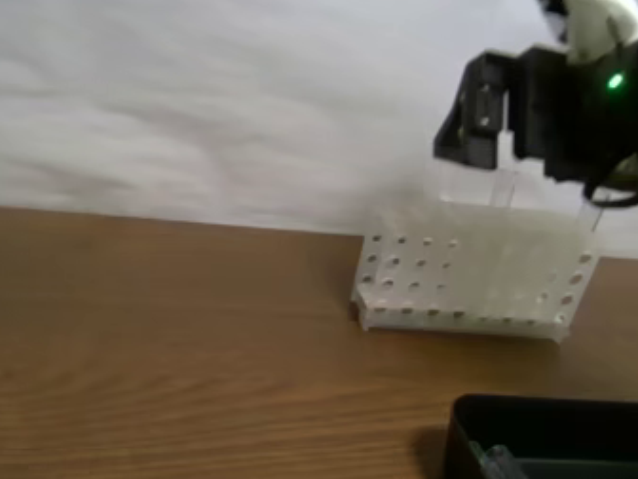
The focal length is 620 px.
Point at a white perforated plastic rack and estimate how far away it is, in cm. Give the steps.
Position in the image: (471, 267)
Edges: (364, 244), (597, 260)
Size in pixels = √((597 - 364)² + (260 - 244)²) = 234 px
True size ≈ 18.6 cm
Distance = focal length × true size / size in pixels = 620 × 18.6 / 234 = 49.3 cm
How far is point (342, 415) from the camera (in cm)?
39.9
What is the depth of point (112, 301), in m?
0.479
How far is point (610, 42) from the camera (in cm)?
33.4
